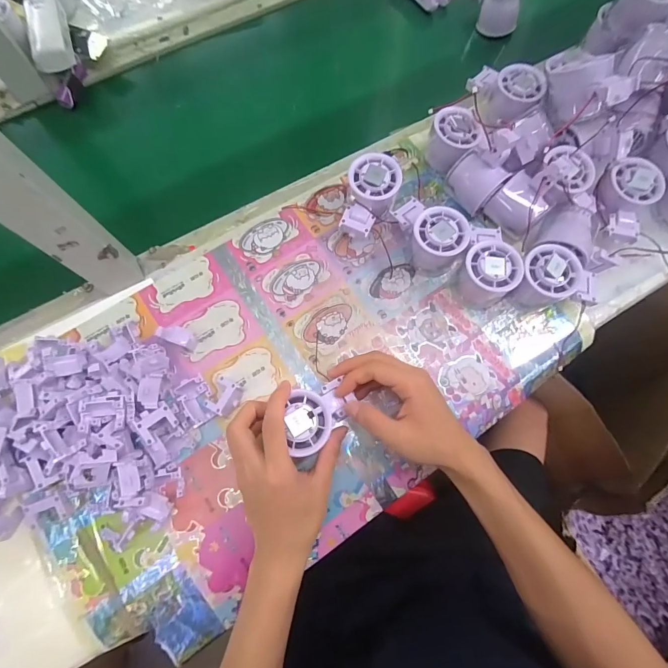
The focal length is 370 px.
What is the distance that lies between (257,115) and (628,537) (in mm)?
1269

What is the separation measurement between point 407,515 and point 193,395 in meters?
0.372

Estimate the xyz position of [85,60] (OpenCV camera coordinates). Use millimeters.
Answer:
(-350, -384, 517)

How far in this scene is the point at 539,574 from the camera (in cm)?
30.5

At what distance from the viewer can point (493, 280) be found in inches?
14.72

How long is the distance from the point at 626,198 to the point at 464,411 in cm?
29.9

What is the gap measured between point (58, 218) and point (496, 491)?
1.416 feet

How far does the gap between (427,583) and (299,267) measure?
405 mm

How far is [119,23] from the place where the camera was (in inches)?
21.24

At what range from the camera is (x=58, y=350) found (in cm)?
36.9

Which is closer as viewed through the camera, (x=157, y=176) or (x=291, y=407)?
(x=291, y=407)

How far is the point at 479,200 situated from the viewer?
0.420 m

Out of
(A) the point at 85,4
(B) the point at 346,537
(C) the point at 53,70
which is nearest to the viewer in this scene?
(B) the point at 346,537

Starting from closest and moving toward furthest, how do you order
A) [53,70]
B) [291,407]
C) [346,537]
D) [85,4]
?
1. [291,407]
2. [346,537]
3. [53,70]
4. [85,4]

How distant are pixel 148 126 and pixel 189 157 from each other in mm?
78

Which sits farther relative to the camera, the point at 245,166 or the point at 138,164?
the point at 245,166

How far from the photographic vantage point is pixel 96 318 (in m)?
0.402

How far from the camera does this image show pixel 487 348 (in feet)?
1.346

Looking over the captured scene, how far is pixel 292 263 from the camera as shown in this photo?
0.431 m

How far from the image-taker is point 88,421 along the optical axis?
0.329 m

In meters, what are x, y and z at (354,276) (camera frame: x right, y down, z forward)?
(0.024, -0.067, 0.429)

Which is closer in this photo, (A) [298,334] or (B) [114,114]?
(A) [298,334]

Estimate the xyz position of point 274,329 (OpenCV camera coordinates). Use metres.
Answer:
(-0.066, -0.006, 0.408)
